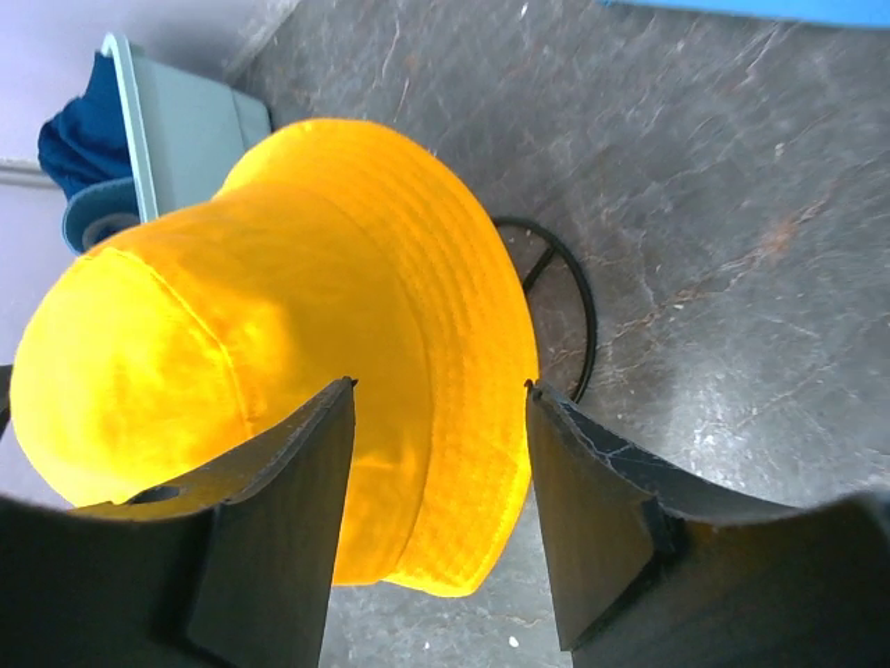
Q1. If the image were flipped vertically, which would be further left, the blue hat @ (x=103, y=209) or the yellow-orange hat @ (x=341, y=256)?
A1. The blue hat.

Q2. Turning the photo 90 degrees so its right edge becomes the bottom, would the blue hat @ (x=103, y=209) be above or below the gripper?
A2. Above.

